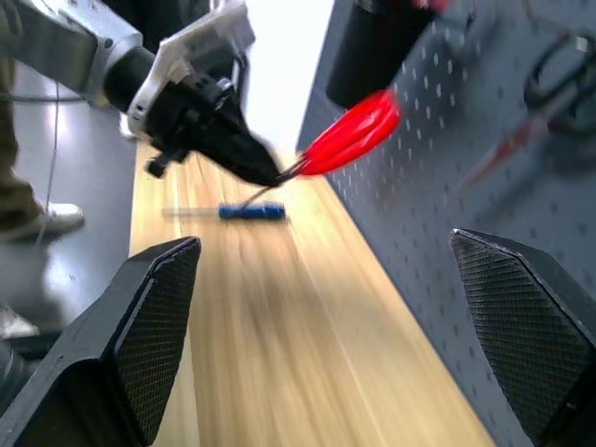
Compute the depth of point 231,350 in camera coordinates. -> 31.3cm
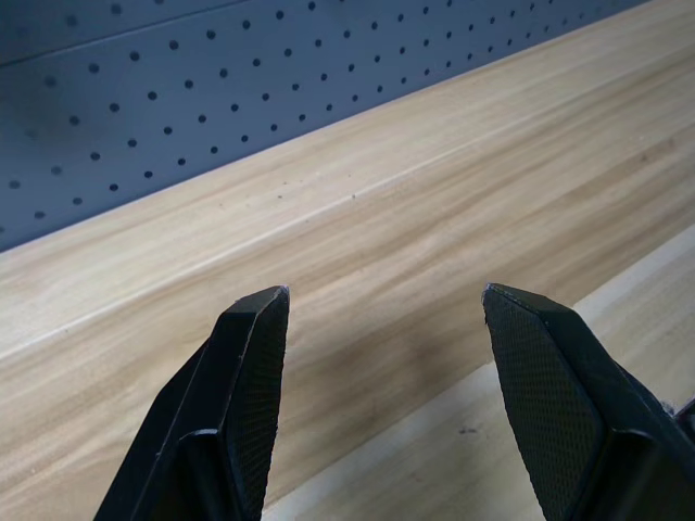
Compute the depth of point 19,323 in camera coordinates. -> 22.4cm
